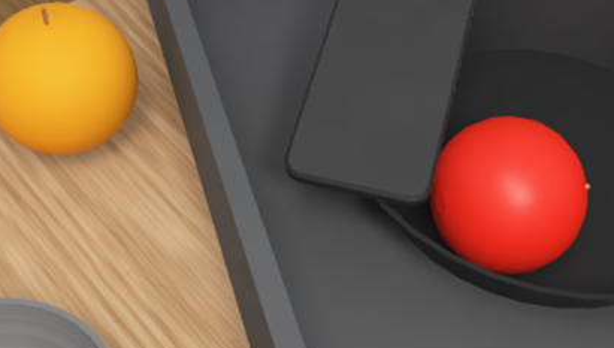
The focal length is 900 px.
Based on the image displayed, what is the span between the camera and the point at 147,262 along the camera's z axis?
1.522 ft

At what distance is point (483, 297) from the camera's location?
452 millimetres

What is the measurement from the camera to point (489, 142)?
16.35 inches

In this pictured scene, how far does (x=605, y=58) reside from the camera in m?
0.56

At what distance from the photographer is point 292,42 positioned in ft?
1.88

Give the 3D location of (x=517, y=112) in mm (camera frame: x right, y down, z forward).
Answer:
(124, -36, 532)

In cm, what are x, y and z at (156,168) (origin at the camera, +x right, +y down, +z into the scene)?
(-8.5, -0.3, 50.6)

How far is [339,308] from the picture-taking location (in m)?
0.45

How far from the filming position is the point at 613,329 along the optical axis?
442 mm

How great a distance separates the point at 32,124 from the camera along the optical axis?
18.24 inches
